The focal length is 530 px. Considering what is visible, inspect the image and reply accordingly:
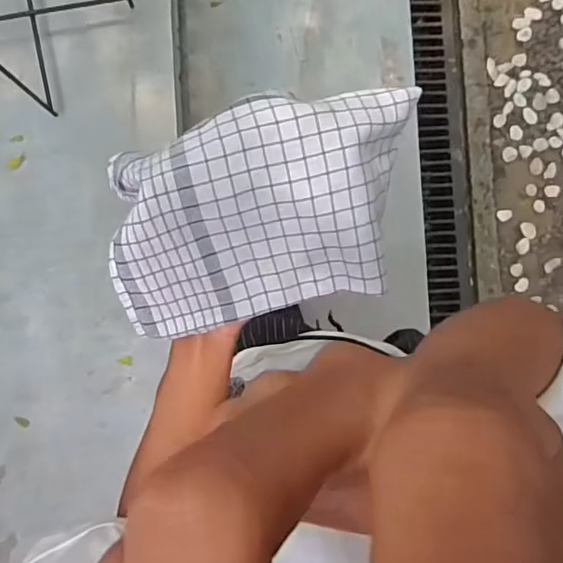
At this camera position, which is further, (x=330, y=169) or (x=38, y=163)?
(x=38, y=163)

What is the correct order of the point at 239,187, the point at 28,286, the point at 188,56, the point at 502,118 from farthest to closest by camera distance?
1. the point at 502,118
2. the point at 188,56
3. the point at 28,286
4. the point at 239,187

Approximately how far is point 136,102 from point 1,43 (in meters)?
0.318

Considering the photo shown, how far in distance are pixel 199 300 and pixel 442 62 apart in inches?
70.79

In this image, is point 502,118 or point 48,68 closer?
point 48,68

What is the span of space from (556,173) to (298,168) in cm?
175.8

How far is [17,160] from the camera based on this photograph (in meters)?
1.196

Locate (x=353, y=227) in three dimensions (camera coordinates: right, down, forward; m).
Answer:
(0.052, -0.039, 0.381)

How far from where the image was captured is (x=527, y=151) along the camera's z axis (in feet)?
5.983

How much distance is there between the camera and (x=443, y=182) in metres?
1.873

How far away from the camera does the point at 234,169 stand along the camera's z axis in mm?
365

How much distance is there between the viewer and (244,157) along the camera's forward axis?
1.198 ft

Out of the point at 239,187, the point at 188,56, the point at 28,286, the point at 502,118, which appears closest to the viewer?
the point at 239,187

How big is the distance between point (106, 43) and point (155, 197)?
41.29 inches

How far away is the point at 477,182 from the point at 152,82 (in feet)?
3.741

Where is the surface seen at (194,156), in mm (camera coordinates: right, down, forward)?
(-59, -85, 361)

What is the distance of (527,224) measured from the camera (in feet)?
6.007

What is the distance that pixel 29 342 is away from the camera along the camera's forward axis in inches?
47.28

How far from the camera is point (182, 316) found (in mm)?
409

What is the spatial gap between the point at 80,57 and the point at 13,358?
0.699 metres

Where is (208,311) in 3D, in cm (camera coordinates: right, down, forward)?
(-5.6, 2.3, 40.9)

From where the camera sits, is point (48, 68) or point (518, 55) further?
point (518, 55)

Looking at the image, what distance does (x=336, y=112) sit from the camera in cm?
37.0
